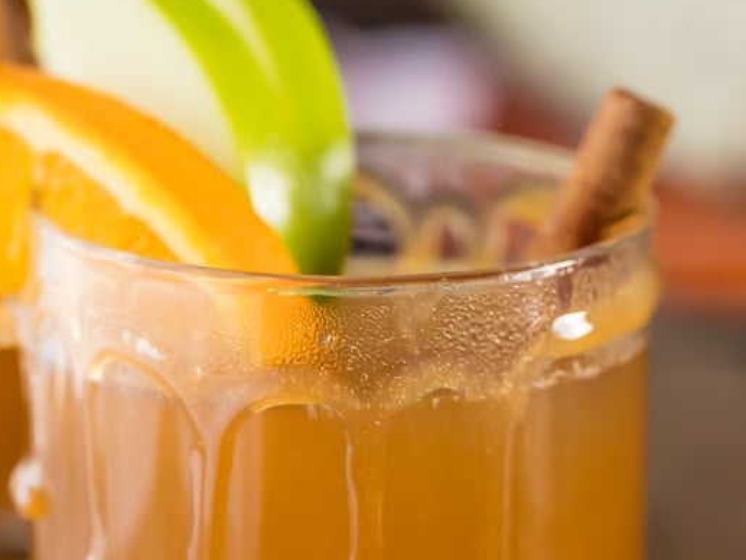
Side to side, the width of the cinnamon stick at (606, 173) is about 11 mm.
